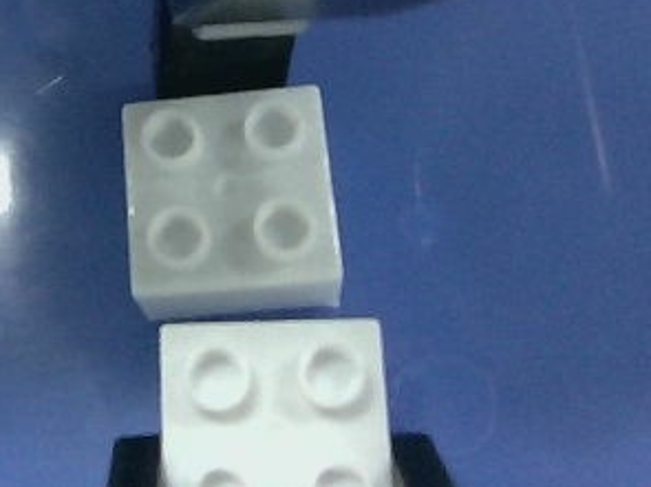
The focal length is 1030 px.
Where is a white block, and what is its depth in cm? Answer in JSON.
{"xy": [276, 455], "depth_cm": 14.2}
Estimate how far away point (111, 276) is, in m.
0.175
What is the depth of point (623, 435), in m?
0.159
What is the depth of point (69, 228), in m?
0.179
